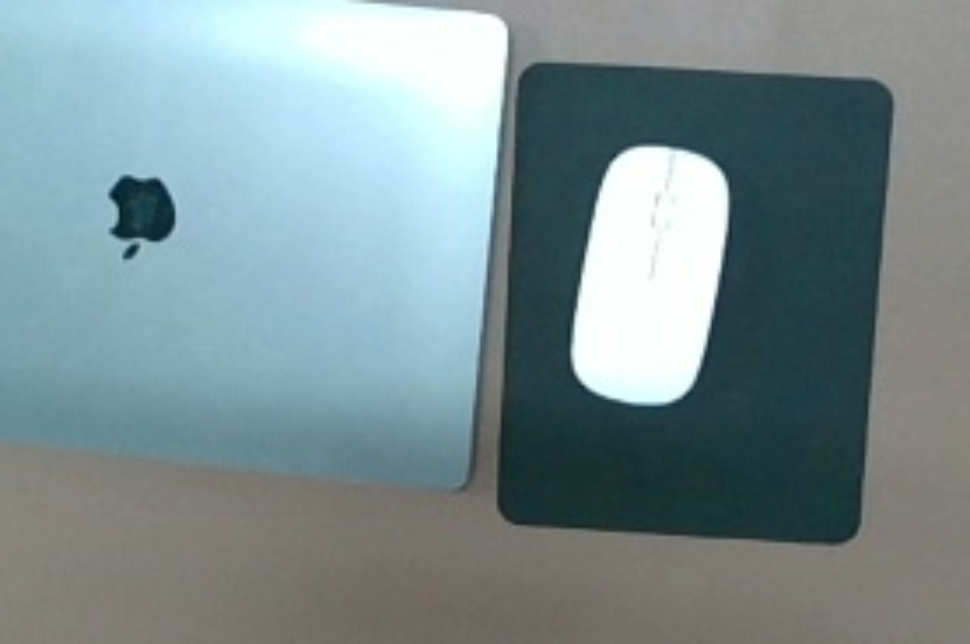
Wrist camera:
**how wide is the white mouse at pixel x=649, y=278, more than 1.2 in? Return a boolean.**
true

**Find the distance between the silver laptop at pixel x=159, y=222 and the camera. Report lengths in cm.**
I'd estimate 59.8 cm.

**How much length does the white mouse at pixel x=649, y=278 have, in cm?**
It measures roughly 11.3 cm.

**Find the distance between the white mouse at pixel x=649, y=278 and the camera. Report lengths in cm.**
Close to 60.2 cm.

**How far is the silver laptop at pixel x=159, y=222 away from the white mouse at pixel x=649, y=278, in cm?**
That's roughly 21.7 cm.

